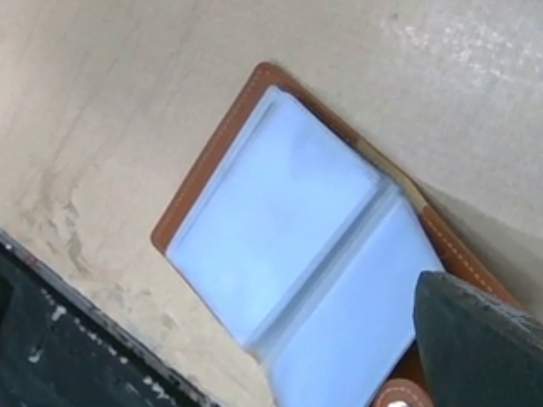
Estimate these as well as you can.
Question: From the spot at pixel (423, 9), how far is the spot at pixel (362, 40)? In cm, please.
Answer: 2.7cm

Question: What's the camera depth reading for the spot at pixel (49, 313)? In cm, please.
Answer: 40.0cm

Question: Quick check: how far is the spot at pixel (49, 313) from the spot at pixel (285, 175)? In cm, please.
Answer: 17.2cm

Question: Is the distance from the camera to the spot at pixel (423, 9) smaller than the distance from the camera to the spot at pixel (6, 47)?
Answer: yes

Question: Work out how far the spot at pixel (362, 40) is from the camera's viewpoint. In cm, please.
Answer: 30.1cm

